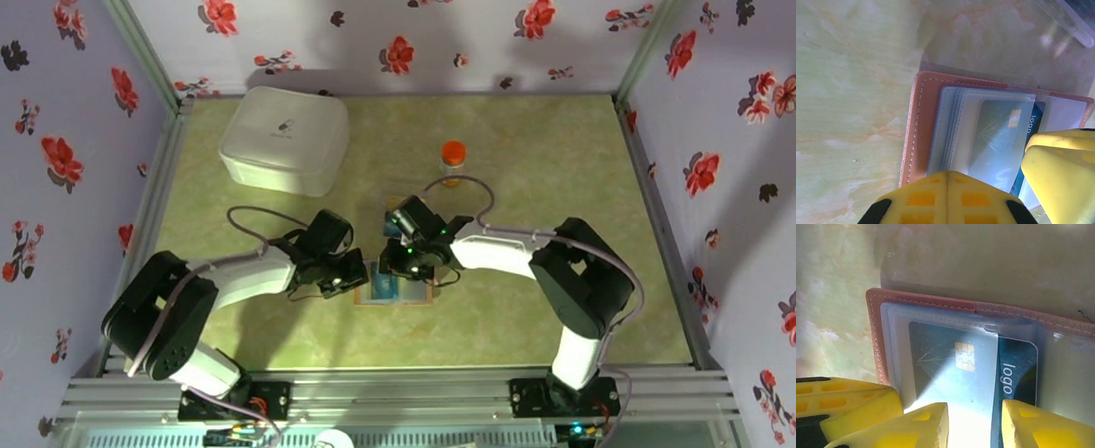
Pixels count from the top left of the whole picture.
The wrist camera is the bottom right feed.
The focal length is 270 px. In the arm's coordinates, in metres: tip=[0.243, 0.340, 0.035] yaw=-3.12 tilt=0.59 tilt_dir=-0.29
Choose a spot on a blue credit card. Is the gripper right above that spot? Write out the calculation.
Blue credit card: pixel (948, 350)
Going straight down, the gripper lands at: (987, 401)
Gap right in the image: about -0.016 m
Gap up in the image: about 0.017 m
Image right, in the arm's axes = (cos(yaw), sin(yaw)) = (cos(-3.12), sin(-3.12)) = (-1.000, -0.022)
Image up, in the arm's axes = (-sin(yaw), cos(yaw)) = (0.022, -1.000)
Move = gap right * image right + gap up * image up = -0.016 * (-1.000, -0.022) + 0.017 * (0.022, -1.000) = (0.016, -0.017) m
New position = tip + move = (0.243, 0.340) + (0.016, -0.017) = (0.259, 0.323) m
Length of the move = sqrt(0.016^2 + (-0.017)^2) = 0.023 m
Lined up (within 0.02 m)? 0.023 >= 0.02, so no
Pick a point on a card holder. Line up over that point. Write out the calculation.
Card holder: pixel (876, 323)
Going straight down, the gripper lands at: (987, 401)
Gap right in the image: about -0.067 m
Gap up in the image: about 0.018 m
Image right, in the arm's axes = (cos(yaw), sin(yaw)) = (cos(-3.12), sin(-3.12)) = (-1.000, -0.022)
Image up, in the arm's axes = (-sin(yaw), cos(yaw)) = (0.022, -1.000)
Move = gap right * image right + gap up * image up = -0.067 * (-1.000, -0.022) + 0.018 * (0.022, -1.000) = (0.067, -0.017) m
New position = tip + move = (0.243, 0.340) + (0.067, -0.017) = (0.310, 0.323) m
Length of the move = sqrt(0.067^2 + (-0.017)^2) = 0.069 m
Already lined up (within 0.02 m)? 0.069 >= 0.02, so no
